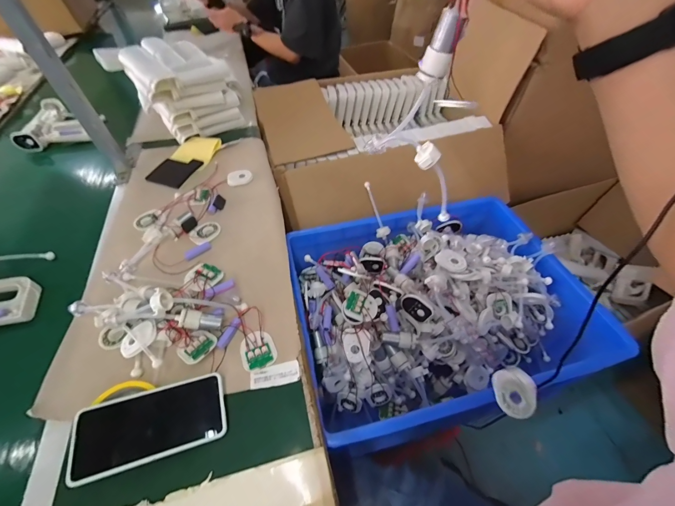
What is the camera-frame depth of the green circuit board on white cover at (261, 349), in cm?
44.9
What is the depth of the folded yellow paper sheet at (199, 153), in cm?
76.1
